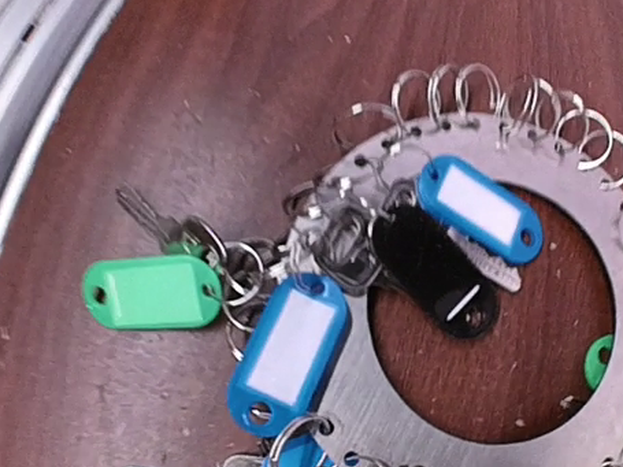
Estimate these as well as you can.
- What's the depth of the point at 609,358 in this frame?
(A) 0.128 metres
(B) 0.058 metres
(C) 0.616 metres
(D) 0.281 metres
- A
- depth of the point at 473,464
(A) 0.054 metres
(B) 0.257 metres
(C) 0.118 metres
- C
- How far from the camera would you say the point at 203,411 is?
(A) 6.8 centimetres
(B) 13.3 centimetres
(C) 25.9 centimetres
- B
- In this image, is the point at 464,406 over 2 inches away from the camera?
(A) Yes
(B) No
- A
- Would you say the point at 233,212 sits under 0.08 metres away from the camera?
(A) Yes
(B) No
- B
